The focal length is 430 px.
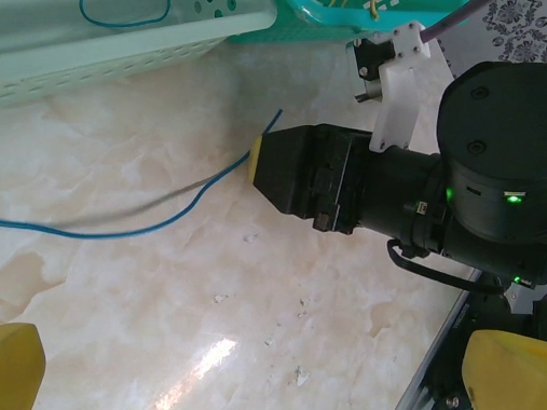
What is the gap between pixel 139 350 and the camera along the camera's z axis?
0.256 meters

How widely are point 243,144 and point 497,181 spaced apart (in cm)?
21.0

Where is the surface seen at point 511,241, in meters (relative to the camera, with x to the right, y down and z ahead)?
(0.107, 0.016, 0.197)

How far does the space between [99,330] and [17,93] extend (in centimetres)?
13.9

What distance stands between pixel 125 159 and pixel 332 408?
0.835 feet

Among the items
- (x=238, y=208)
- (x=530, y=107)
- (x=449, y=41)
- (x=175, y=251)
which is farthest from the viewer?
(x=449, y=41)

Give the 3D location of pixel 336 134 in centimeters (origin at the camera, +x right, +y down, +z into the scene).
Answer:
(3.7, -4.2, 25.6)

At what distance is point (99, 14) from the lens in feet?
0.891

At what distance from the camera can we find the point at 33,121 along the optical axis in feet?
0.779

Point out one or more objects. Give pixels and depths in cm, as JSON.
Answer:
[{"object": "glossy beige marbled tabletop", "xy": [128, 287], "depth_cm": 25.8}]

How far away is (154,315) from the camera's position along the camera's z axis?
0.873 ft

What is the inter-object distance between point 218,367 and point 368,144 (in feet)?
0.583

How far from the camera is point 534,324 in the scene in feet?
1.442

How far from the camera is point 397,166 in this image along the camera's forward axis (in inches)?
10.05

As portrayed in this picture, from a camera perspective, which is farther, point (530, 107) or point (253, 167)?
point (253, 167)

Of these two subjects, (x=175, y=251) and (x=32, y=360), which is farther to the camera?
(x=175, y=251)

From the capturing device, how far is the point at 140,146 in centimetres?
27.9

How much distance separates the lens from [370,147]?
26.3 centimetres
